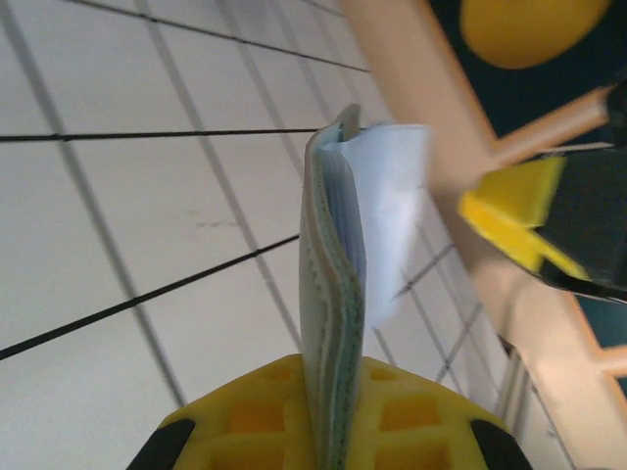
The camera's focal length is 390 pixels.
How far does the spot at 579,283 lie from the point of view of this shot?
A. 5.5 inches B. 8.7 inches
Answer: B. 8.7 inches
How far are the spot at 579,283 and the spot at 110,374 from each other?
A. 5.7 inches B. 3.1 inches C. 10.2 inches D. 18.3 inches
Answer: C. 10.2 inches
Compare the spot at 144,295 with the spot at 497,358: which one is closer to the camera?
A. the spot at 497,358 B. the spot at 144,295
Answer: B. the spot at 144,295
the spot at 110,374 or the spot at 464,101 nearer to camera
A. the spot at 464,101 B. the spot at 110,374
Answer: B. the spot at 110,374
What is the depth value of the spot at 295,75?
A. 9.5 inches B. 16.9 inches C. 30.4 inches
Answer: B. 16.9 inches
Is the spot at 194,312 in excess of 20 inches from the lens?
A. Yes B. No
Answer: B. No
